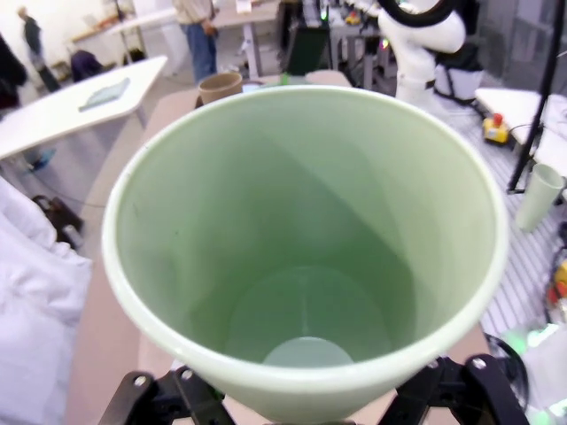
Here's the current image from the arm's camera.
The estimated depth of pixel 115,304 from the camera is 0.5 m.
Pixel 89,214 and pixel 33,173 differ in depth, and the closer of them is pixel 89,214.
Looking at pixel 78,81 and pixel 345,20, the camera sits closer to pixel 345,20.
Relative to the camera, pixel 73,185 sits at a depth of 2.2 m.
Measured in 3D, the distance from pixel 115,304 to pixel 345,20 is 2.3 m.
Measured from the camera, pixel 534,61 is 2.7 m away.
